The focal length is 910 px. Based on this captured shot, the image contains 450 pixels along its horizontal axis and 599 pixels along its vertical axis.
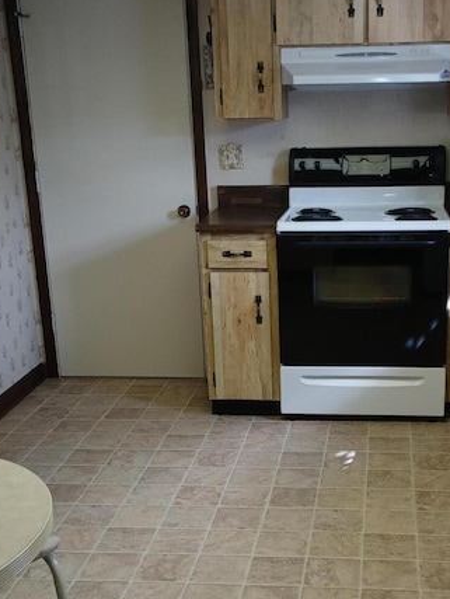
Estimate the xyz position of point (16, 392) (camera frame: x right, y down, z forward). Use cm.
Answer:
(-106, 48, 471)

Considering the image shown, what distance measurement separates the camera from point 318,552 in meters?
3.02

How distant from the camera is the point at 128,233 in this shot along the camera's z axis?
192 inches

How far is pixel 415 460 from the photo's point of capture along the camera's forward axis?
12.2 feet

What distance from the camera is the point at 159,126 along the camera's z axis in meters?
4.74

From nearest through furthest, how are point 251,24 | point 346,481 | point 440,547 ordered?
point 440,547, point 346,481, point 251,24

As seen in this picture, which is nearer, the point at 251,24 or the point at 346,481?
the point at 346,481

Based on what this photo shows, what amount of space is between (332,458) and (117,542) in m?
1.05

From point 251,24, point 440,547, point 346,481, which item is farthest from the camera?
point 251,24

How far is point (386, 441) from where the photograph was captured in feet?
12.9

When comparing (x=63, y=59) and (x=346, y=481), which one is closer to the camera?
(x=346, y=481)

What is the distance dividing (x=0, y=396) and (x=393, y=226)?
2.08 m

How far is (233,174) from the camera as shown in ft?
15.5

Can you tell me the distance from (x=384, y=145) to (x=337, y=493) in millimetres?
1925

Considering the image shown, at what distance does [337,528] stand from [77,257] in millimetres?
2375

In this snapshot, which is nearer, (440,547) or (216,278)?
(440,547)

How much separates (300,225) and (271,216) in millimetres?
369

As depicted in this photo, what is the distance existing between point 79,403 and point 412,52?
233 centimetres

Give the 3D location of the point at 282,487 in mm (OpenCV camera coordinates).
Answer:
(226, 742, 3542)

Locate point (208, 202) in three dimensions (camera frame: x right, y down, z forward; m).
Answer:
(-0.08, -0.49, 4.76)

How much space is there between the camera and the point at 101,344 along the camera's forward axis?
5.04 meters

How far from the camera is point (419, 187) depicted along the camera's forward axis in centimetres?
450

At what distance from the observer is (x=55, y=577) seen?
2231mm
